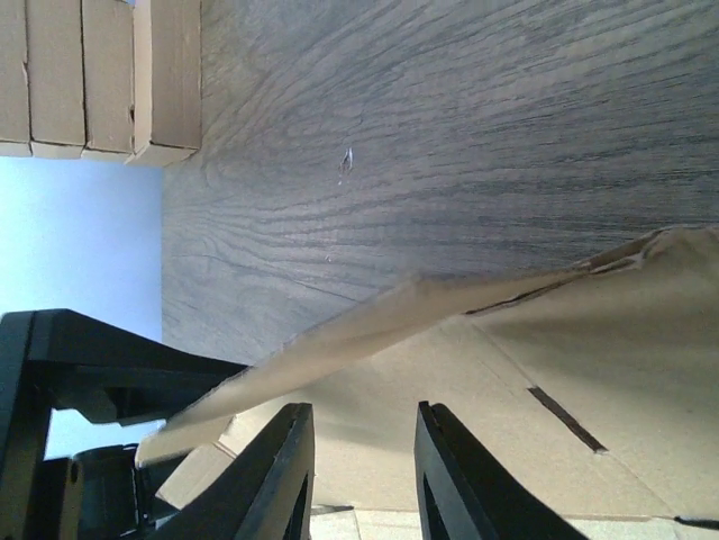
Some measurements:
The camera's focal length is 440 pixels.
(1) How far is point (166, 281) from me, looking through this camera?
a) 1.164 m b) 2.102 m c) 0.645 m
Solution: c) 0.645 m
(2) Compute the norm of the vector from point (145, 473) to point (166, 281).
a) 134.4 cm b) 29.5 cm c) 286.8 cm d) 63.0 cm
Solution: b) 29.5 cm
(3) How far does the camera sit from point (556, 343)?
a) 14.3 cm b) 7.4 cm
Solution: a) 14.3 cm
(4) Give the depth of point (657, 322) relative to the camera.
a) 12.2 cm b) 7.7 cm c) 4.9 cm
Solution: a) 12.2 cm
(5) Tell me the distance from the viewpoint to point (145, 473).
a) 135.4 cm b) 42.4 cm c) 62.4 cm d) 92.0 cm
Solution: b) 42.4 cm
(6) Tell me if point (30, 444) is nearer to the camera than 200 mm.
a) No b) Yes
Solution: b) Yes
